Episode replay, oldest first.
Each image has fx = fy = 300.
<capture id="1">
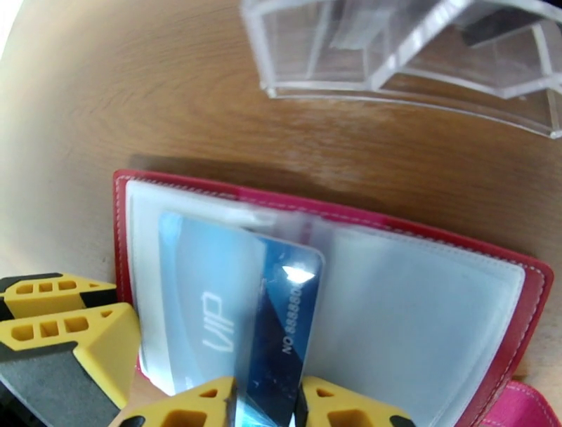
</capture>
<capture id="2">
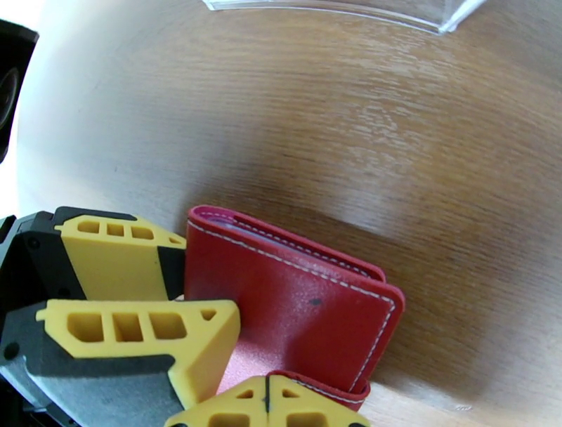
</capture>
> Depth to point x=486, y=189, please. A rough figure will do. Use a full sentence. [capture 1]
The camera is separated from point x=486, y=189 by 7 cm.
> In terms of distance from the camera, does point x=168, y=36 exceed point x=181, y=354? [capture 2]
Yes.
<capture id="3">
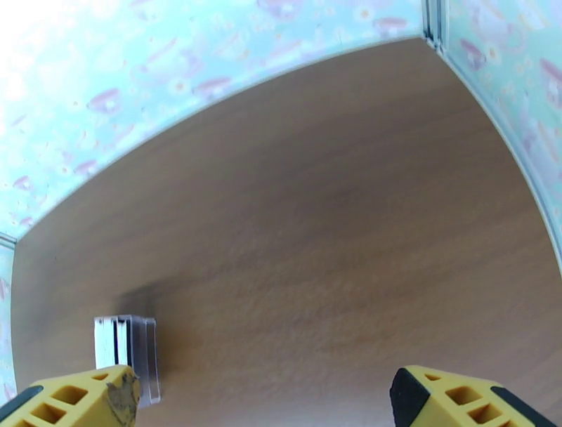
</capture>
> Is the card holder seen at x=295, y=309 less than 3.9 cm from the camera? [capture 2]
No.
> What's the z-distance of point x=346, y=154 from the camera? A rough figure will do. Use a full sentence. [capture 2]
The estimated depth of point x=346, y=154 from the camera is 9 cm.
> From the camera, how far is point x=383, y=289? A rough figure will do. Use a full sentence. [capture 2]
Looking through the camera, point x=383, y=289 is about 7 cm away.
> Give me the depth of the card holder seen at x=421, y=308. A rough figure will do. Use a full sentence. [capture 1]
The z-distance from the camera to the card holder seen at x=421, y=308 is 7 cm.
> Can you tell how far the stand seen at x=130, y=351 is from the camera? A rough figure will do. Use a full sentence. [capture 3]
The camera's distance to the stand seen at x=130, y=351 comes out to 28 cm.
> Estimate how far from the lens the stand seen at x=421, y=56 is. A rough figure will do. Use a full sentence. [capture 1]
The distance from the camera to the stand seen at x=421, y=56 is 6 cm.
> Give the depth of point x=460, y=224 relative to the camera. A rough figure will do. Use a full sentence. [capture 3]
The distance from the camera to point x=460, y=224 is 26 cm.
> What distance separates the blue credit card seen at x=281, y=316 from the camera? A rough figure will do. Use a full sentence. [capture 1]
The camera's distance to the blue credit card seen at x=281, y=316 comes out to 8 cm.
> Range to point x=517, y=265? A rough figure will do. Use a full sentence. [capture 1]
The range from the camera to point x=517, y=265 is 6 cm.
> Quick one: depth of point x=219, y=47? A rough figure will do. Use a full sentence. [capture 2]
From the lens, point x=219, y=47 is about 10 cm away.
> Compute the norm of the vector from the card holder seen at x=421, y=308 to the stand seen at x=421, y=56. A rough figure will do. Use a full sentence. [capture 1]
The real-world distance between the card holder seen at x=421, y=308 and the stand seen at x=421, y=56 is approximately 7 cm.
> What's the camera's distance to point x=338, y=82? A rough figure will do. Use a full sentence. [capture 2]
Along the camera's viewing axis, point x=338, y=82 is 8 cm out.
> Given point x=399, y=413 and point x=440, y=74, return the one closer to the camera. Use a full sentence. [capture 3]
Between point x=399, y=413 and point x=440, y=74, the one closer to the camera is point x=399, y=413.
